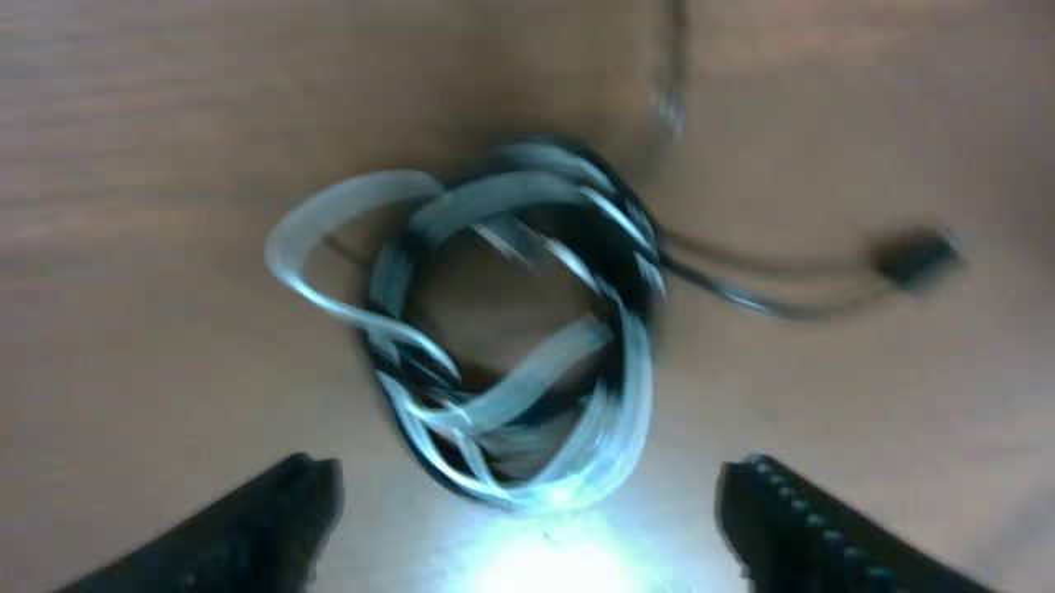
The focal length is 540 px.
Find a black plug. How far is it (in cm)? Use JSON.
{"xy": [917, 257], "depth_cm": 21.1}
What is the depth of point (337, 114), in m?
0.204
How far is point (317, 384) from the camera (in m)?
0.196
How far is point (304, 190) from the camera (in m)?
0.201
